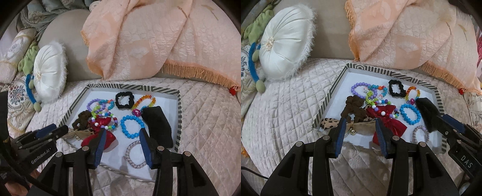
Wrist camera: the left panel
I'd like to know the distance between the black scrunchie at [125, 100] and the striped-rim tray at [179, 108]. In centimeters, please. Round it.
Estimated: 16 cm.
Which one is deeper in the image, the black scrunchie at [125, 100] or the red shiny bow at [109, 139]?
Farther: the black scrunchie
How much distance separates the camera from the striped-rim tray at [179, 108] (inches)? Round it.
Estimated at 8 in.
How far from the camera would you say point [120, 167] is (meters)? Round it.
Roughly 0.17 m.
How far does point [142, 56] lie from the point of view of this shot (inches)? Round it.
About 11 in.
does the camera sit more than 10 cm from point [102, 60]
Yes
